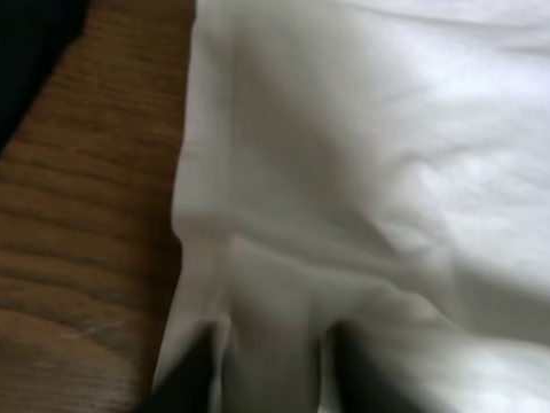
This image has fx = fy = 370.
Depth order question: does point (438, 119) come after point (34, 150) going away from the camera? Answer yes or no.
yes

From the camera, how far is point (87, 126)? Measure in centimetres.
15 centimetres

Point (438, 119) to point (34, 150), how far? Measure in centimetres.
17 centimetres

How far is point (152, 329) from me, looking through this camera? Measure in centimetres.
14 centimetres

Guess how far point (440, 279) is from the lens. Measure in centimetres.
16 centimetres

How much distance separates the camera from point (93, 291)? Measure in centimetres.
14 centimetres

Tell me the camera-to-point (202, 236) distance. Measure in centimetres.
15 centimetres

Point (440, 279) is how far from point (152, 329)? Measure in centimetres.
12 centimetres

